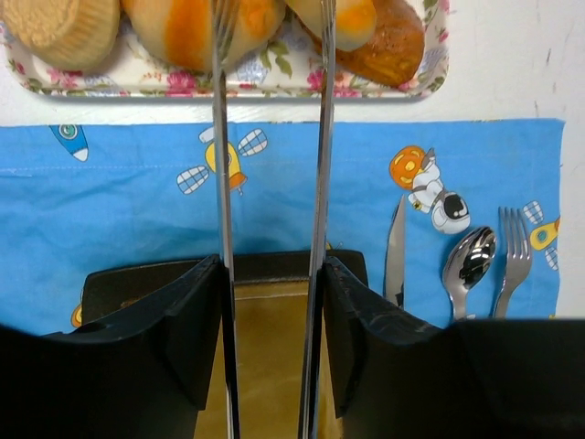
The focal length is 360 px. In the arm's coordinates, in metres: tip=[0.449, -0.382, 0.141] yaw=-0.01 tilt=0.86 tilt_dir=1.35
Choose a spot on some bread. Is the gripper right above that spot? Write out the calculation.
Bread: pixel (183, 27)
Going straight down, the gripper lands at: (242, 238)
Gap right in the image ≈ -0.038 m
Gap up in the image ≈ 0.124 m
Image right, in the arm's axes = (cos(yaw), sin(yaw)) = (cos(-0.01), sin(-0.01)) = (1.000, -0.010)
Image up, in the arm's axes = (-sin(yaw), cos(yaw)) = (0.010, 1.000)
Move = gap right × image right + gap up × image up = -0.038 × (1.000, -0.010) + 0.124 × (0.010, 1.000) = (-0.037, 0.124) m
Goal = tip + move = (0.449, -0.382) + (-0.037, 0.124) = (0.412, -0.258) m
Distance to move = √((-0.037)² + 0.124²) = 0.129 m
Lined up (within 0.02 m)? 0.129 ≥ 0.02, so no
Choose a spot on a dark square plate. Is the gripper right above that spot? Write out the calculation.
Dark square plate: pixel (137, 274)
Going straight down, the gripper lands at: (242, 238)
Gap right in the image ≈ -0.071 m
Gap up in the image ≈ -0.022 m
Image right, in the arm's axes = (cos(yaw), sin(yaw)) = (cos(-0.01), sin(-0.01)) = (1.000, -0.010)
Image up, in the arm's axes = (-sin(yaw), cos(yaw)) = (0.010, 1.000)
Move = gap right × image right + gap up × image up = -0.071 × (1.000, -0.010) + (-0.022) × (0.010, 1.000) = (-0.071, -0.021) m
Goal = tip + move = (0.449, -0.382) + (-0.071, -0.021) = (0.378, -0.403) m
Distance to move = √((-0.071)² + (-0.021)²) = 0.074 m
Lined up (within 0.02 m)? 0.074 ≥ 0.02, so no
